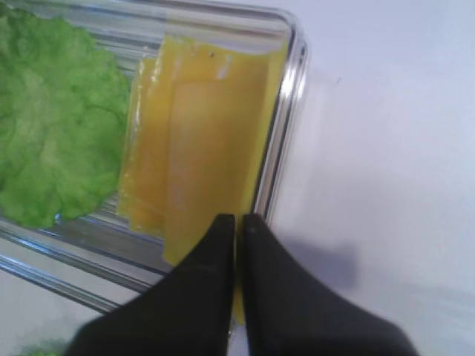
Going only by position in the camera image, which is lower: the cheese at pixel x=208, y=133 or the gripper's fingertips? The gripper's fingertips are lower in the camera image.
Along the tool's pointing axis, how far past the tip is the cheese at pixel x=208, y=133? 52 mm forward.
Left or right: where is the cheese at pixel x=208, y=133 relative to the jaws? Pretty sure it's left.
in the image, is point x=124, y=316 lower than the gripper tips Yes.
